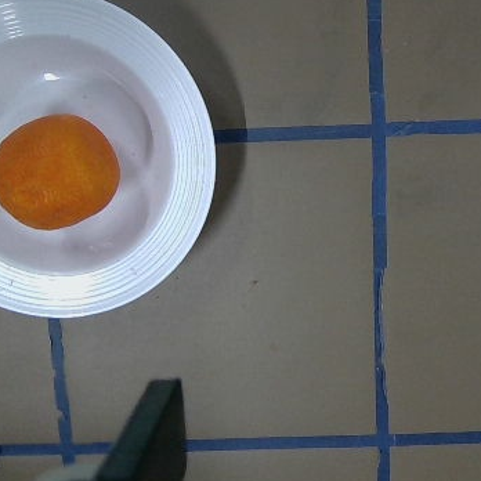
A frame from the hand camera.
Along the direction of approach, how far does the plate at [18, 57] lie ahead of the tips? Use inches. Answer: 11.1 inches.
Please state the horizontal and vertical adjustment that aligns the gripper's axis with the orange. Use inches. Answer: Left 7.0 inches, up 1.1 inches.
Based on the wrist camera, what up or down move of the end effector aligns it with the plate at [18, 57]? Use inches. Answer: Up 3.7 inches.
